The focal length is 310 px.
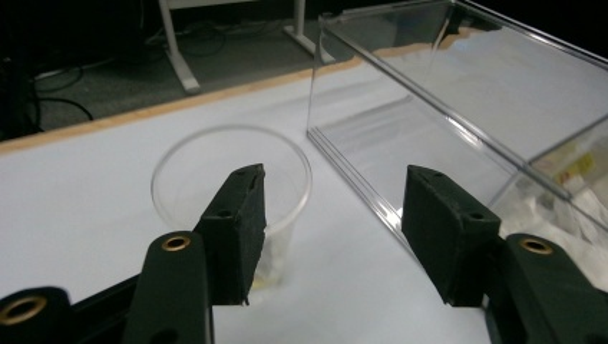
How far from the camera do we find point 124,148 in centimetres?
27.1

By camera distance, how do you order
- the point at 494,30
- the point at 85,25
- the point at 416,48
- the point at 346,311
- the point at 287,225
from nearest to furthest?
the point at 287,225 < the point at 346,311 < the point at 494,30 < the point at 416,48 < the point at 85,25

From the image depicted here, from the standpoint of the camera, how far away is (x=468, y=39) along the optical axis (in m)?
0.29

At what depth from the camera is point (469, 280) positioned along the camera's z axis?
7.3 cm

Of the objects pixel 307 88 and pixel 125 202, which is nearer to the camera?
pixel 125 202

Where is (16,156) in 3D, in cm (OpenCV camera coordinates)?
(-23.7, -1.2, 25.5)

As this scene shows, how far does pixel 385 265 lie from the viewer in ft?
0.71

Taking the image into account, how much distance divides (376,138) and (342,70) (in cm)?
5.4

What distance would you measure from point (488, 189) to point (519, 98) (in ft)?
0.54

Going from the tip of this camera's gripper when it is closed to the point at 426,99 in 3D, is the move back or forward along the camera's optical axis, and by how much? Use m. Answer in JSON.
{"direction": "forward", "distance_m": 0.053}

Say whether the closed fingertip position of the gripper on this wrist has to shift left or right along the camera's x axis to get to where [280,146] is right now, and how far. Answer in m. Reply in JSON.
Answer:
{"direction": "left", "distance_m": 0.022}

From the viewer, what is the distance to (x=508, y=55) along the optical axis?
261mm

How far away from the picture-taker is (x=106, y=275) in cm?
19.6

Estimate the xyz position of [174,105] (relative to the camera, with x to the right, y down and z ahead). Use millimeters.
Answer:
(-137, -71, 331)

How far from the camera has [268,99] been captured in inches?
13.15

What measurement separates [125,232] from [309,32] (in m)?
1.89

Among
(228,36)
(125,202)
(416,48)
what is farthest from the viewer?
(228,36)

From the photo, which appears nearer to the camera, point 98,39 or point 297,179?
point 297,179

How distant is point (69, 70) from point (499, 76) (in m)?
1.69

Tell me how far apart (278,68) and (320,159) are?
136.3 cm

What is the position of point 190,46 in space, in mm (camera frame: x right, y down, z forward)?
(-589, -654, 1617)

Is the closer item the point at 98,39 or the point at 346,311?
the point at 346,311

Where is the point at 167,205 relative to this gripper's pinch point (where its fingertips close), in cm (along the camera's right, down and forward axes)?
(-7.2, 0.9, 2.8)

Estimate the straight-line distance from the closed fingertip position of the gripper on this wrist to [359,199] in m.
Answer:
0.15

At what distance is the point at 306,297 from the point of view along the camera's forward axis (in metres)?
0.20

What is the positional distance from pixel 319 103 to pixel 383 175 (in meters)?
0.08

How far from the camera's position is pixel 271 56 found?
161.5cm
